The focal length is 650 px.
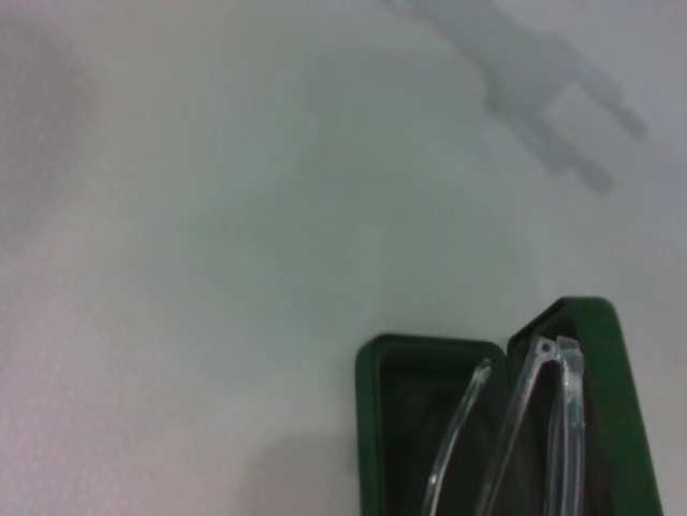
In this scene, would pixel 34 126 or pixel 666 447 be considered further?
pixel 666 447

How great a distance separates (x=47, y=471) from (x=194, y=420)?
0.148 feet

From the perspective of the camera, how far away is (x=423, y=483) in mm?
231

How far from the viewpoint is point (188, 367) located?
0.222 metres

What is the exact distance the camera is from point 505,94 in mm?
349

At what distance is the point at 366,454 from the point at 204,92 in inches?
6.13

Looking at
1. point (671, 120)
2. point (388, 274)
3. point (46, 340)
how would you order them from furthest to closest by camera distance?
point (671, 120) → point (388, 274) → point (46, 340)

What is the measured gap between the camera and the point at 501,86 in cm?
35.1

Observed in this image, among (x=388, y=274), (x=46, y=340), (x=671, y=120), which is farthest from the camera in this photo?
(x=671, y=120)

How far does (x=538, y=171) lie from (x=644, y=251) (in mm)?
74

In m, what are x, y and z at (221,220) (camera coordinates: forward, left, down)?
(0.248, 0.049, -0.015)

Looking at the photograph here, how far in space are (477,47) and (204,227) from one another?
19.5cm

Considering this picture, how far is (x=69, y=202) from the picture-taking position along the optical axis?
0.226 metres

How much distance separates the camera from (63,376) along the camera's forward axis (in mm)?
205

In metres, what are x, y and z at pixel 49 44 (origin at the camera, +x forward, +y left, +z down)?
(0.247, 0.113, -0.081)

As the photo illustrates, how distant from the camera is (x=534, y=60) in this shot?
0.372 metres

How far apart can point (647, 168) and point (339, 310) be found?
0.747 feet

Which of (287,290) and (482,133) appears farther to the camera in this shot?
(482,133)

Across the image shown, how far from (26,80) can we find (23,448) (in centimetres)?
13.0

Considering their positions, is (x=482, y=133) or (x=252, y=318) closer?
(x=252, y=318)

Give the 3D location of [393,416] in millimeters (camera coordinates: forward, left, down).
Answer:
(236, -15, 57)

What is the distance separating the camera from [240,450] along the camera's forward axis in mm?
220

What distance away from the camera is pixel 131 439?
0.206 metres
